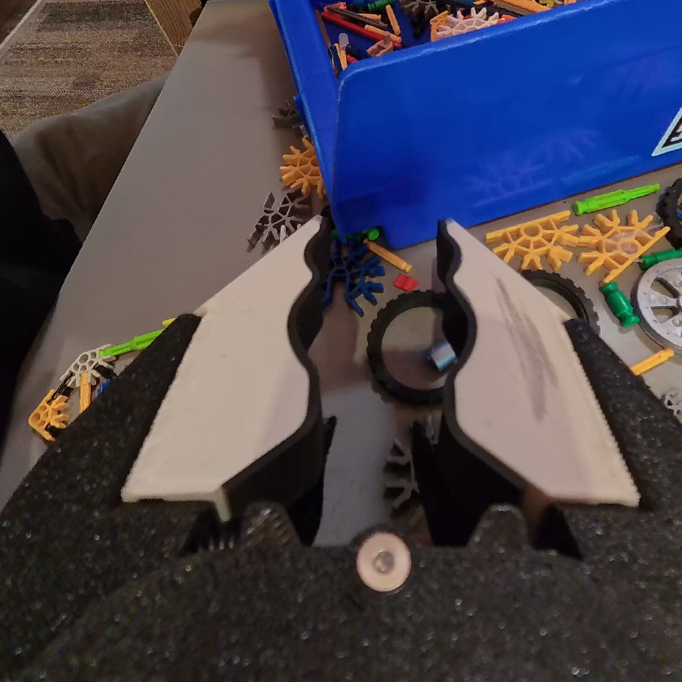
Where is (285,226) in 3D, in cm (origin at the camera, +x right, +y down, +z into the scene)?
(-2.4, -5.5, 20.9)

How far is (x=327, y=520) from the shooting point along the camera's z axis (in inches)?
6.58

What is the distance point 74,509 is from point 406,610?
0.148ft

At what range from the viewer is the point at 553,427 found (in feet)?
0.233

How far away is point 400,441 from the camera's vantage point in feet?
0.555

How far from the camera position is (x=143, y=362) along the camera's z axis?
8.8cm

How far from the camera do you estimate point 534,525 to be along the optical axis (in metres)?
0.067

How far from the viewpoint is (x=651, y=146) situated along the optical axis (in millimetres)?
159

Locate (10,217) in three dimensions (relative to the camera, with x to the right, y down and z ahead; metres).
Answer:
(-0.157, -0.063, 0.231)

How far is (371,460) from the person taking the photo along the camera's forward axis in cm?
17.0

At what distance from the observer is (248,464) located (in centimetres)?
7.1

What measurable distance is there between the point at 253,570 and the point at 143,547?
1.6 centimetres

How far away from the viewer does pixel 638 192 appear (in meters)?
0.173

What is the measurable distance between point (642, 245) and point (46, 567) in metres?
0.197

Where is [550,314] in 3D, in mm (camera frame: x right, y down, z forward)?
(45, -6, 91)
